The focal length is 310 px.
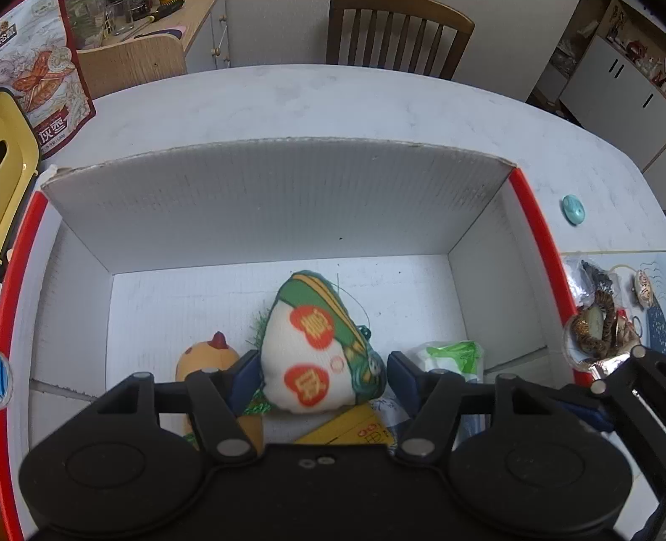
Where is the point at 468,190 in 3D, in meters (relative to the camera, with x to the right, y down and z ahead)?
(0.082, -0.049, 0.173)

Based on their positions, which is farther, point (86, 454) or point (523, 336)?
point (523, 336)

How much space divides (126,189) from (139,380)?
10.8cm

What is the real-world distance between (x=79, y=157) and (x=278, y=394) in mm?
356

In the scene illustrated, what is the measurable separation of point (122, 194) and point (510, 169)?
0.217 m

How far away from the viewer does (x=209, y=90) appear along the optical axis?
320 mm

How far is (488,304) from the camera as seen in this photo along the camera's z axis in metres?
0.189

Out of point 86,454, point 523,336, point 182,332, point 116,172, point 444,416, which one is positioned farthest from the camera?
point 182,332

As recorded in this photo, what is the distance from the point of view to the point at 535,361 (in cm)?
14.1

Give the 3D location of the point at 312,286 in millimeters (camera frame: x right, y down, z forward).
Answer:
(-10, 8, 153)

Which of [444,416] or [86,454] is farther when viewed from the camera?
[444,416]

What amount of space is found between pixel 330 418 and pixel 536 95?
3067 millimetres

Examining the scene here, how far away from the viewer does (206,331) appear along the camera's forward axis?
0.197 meters

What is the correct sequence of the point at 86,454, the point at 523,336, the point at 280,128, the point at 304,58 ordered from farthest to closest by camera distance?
the point at 304,58, the point at 280,128, the point at 523,336, the point at 86,454

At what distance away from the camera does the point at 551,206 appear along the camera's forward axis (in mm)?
304

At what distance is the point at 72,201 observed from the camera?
128 mm

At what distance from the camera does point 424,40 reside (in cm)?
78.1

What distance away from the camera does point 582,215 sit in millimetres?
285

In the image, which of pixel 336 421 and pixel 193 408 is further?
pixel 336 421

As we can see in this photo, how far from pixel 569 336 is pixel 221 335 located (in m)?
0.185

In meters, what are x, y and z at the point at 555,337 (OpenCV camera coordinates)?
(0.112, 0.032, 0.126)

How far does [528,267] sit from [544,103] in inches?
113.54

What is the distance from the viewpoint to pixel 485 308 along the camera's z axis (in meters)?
0.193
